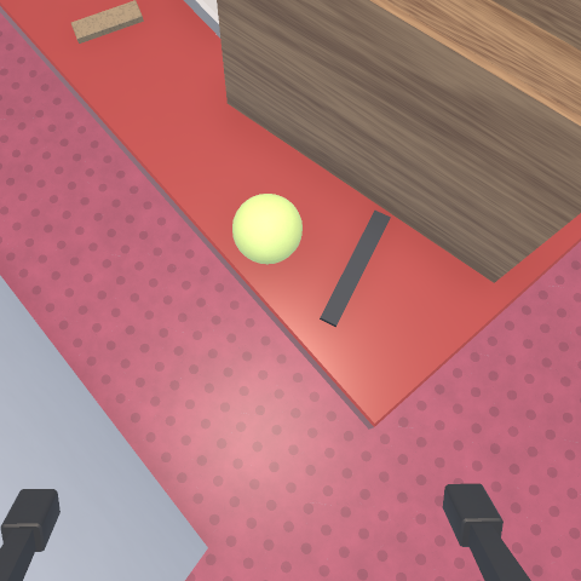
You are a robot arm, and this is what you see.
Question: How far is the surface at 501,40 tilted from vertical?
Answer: 90°

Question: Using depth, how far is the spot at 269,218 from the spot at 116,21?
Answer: 0.27 metres

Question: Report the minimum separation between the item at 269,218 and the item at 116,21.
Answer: 0.23 metres

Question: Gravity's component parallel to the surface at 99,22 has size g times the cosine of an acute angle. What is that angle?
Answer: 89°

